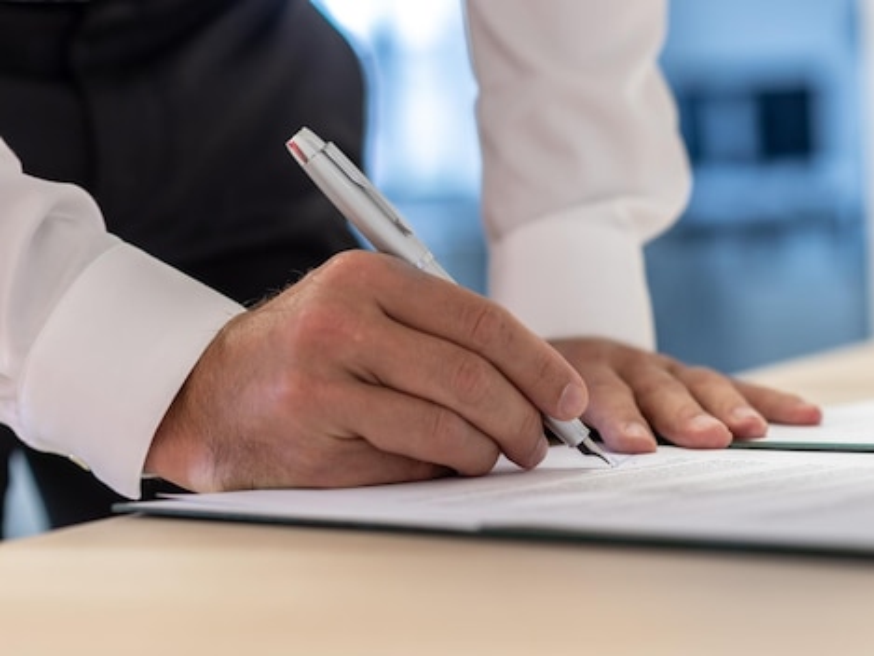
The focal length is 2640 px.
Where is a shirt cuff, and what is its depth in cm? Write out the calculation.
Pixel: (116, 362)
Endpoints: (68, 455), (166, 267)
Apparent span = √((166 - 68)² + (455 - 267)²) = 212 px
Actual span ≈ 6.7 cm
Distance = focal length × actual span / apparent span = 2640 × 6.7 / 212 = 83.4 cm
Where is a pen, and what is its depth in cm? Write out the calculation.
Pixel: (392, 235)
Endpoints: (299, 131), (608, 463)
Apparent span = √((608 - 299)² + (463 - 131)²) = 454 px
Actual span ≈ 13.4 cm
Distance = focal length × actual span / apparent span = 2640 × 13.4 / 454 = 77.9 cm
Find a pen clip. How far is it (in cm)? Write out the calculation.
Pixel: (366, 187)
Endpoints: (325, 144), (412, 235)
Apparent span = √((412 - 325)² + (235 - 144)²) = 126 px
Actual span ≈ 3.7 cm
Distance = focal length × actual span / apparent span = 2640 × 3.7 / 126 = 77.5 cm
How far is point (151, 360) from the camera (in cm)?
82.0
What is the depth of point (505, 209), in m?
1.182
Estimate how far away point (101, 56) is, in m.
1.083
